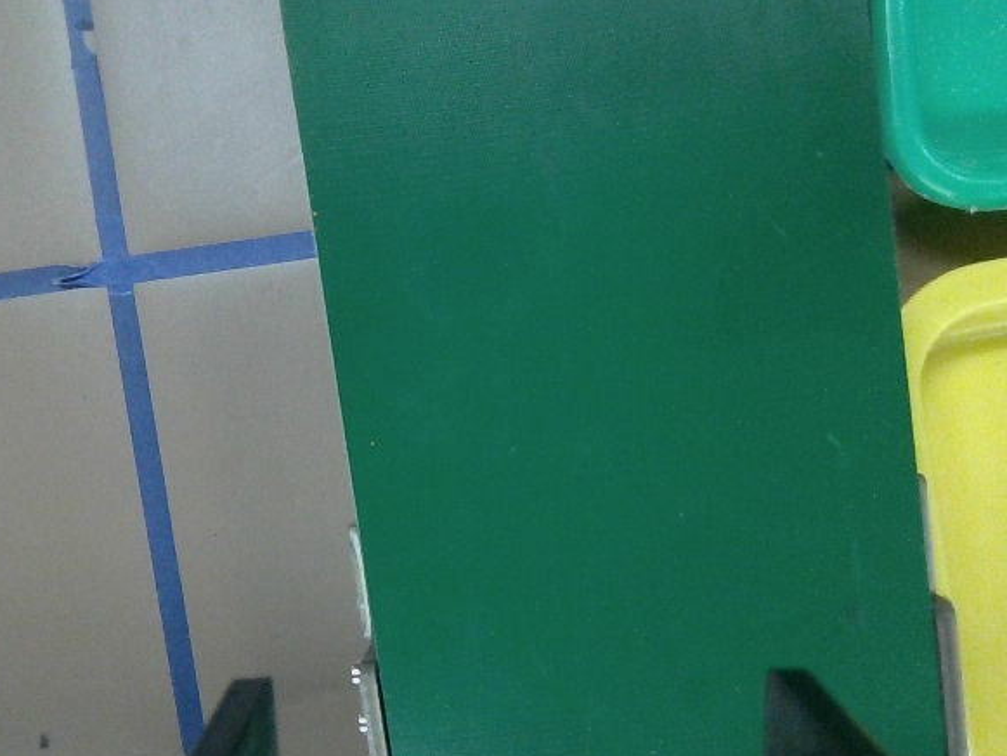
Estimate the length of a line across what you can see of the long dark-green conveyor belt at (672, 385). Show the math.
Real span ≈ 14.6 cm
Edges: (345, 421), (902, 360)
Span in pixels = sqrt((902 - 345)^2 + (421 - 360)^2) = 560 px
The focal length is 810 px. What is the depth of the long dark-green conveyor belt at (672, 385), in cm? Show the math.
Depth = focal length * real span / span in pixels = 810 * 14.6 / 560 = 21.1 cm
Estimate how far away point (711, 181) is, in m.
0.208
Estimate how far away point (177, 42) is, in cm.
29.0
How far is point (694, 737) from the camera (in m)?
0.221
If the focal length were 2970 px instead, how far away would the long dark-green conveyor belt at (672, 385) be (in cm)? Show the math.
Depth = focal length * real span / span in pixels = 2970 * 14.6 / 560 = 77.4 cm
